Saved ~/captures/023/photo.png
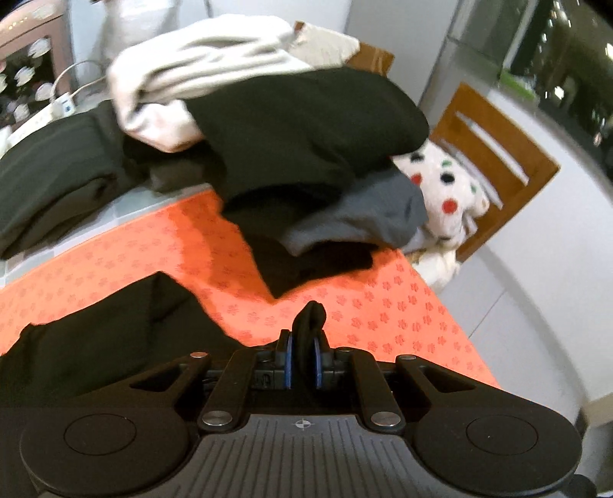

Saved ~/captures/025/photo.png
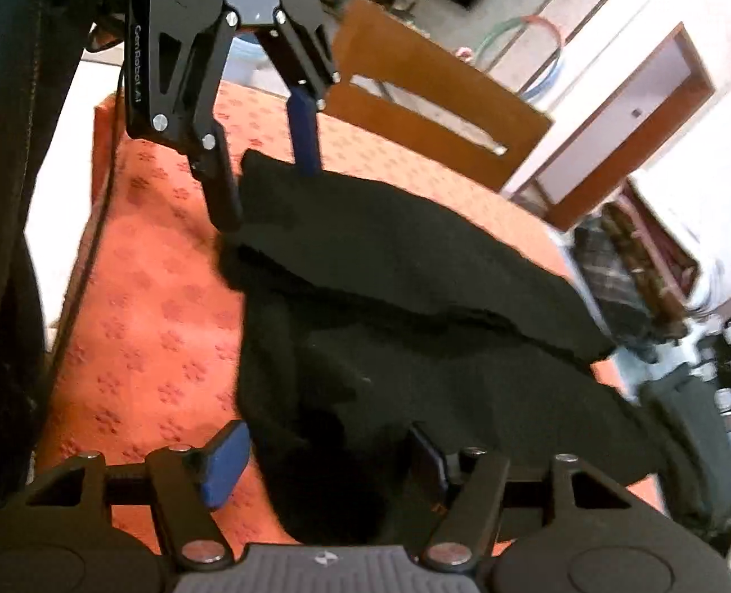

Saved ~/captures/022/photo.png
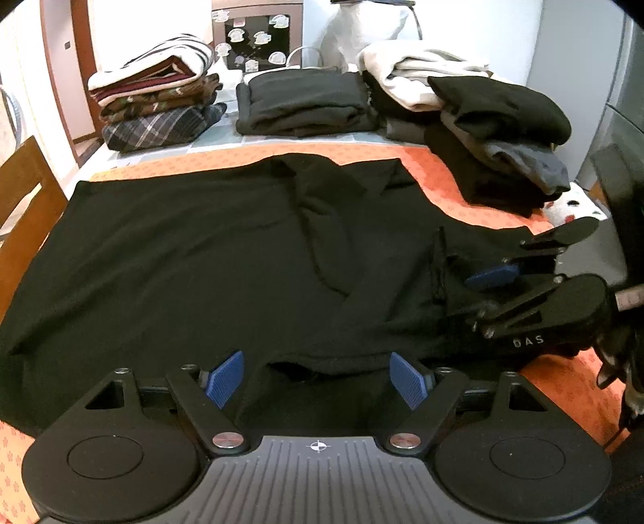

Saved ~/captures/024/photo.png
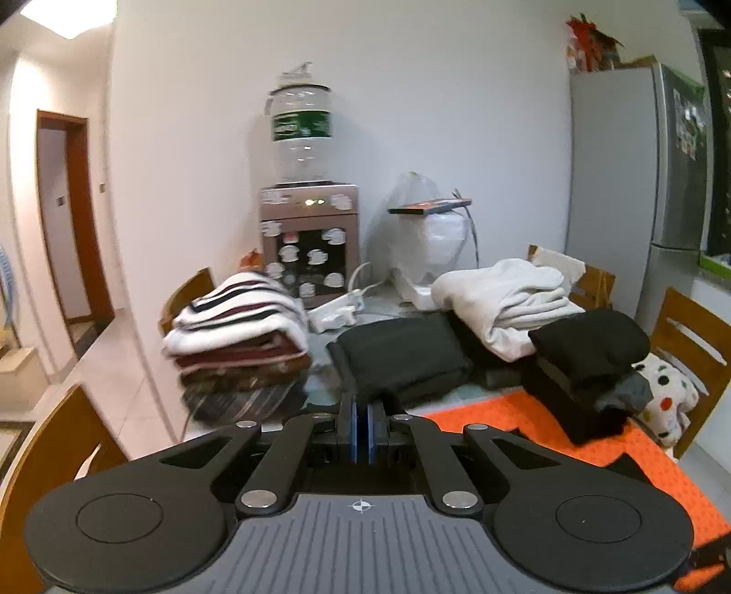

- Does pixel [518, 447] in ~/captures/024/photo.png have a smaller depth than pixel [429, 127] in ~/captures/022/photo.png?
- yes
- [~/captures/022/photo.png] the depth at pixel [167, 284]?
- 0.265 meters
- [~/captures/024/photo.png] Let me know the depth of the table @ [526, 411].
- 0.547 meters
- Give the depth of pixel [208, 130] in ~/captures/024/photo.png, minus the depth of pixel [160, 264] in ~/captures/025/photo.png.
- 0.685 meters
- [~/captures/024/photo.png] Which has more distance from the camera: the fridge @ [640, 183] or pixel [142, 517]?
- the fridge @ [640, 183]
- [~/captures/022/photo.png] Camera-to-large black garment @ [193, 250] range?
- 0.293 meters
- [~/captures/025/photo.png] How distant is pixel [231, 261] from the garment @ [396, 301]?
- 0.103 meters
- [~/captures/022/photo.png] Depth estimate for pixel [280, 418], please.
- 0.196 meters
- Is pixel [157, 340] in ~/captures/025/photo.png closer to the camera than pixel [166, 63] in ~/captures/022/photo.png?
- yes
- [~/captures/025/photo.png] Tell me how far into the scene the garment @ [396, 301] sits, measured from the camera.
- 0.260 meters
